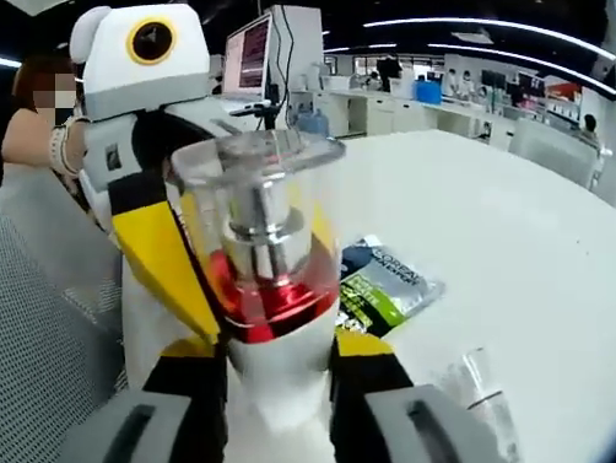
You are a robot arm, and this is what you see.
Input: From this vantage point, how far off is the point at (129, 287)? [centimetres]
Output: About 23.2 cm
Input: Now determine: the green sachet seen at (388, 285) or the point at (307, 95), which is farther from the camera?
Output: The point at (307, 95)
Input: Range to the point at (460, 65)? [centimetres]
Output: About 363.8 cm
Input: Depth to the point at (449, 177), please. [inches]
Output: About 19.1 in
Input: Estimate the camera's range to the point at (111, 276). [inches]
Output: About 9.8 in
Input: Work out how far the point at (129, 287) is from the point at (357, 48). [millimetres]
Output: About 6402 mm
